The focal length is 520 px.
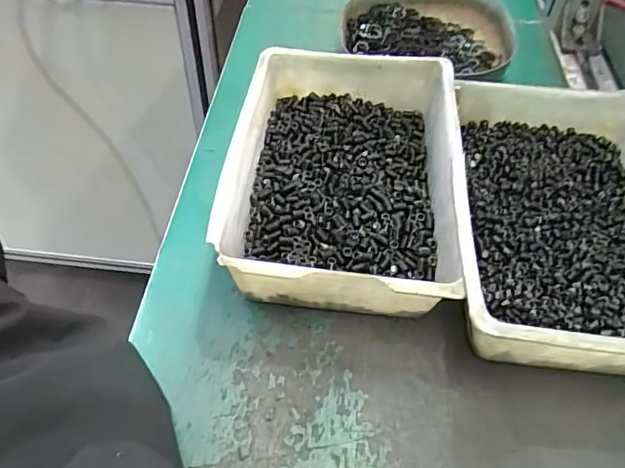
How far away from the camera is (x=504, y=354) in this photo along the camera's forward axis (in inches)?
10.79

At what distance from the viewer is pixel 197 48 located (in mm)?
668

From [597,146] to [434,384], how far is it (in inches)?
8.32

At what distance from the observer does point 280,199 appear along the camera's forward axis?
327 millimetres

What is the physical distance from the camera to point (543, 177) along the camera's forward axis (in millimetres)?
347

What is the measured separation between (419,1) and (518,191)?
24.2cm

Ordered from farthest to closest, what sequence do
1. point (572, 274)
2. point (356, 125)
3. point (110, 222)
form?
point (110, 222)
point (356, 125)
point (572, 274)

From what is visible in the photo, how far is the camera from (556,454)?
0.850 feet

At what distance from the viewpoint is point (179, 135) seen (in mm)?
769

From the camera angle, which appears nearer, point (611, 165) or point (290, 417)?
point (290, 417)

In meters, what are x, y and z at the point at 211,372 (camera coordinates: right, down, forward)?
(-0.055, 0.076, 0.286)

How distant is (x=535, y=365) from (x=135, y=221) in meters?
0.739

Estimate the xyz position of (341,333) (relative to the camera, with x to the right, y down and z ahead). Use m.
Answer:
(0.017, 0.057, 0.301)

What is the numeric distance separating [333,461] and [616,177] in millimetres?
263

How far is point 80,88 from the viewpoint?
0.721 metres

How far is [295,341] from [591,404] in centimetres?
16.0

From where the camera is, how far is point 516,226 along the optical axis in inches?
12.56

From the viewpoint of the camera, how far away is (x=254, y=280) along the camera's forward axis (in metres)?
0.289

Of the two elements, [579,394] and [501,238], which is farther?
[501,238]

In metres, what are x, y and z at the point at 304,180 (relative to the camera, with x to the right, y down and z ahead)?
(-0.005, -0.035, 0.336)

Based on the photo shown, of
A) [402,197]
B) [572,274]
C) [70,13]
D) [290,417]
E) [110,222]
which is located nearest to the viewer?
[290,417]

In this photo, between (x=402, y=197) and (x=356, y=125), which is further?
(x=356, y=125)

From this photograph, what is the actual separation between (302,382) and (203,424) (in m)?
0.055
